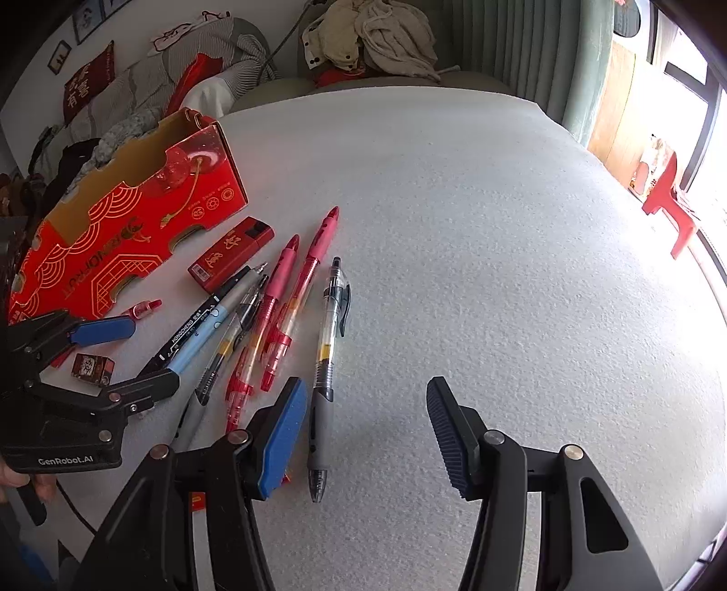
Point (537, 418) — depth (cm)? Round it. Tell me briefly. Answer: Point (537, 418) sits about 12 centimetres away.
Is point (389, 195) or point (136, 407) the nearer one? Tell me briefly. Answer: Point (136, 407).
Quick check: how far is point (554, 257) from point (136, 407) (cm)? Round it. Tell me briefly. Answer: 30 centimetres or so.
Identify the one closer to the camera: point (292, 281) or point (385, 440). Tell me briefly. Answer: The nearer one is point (385, 440).
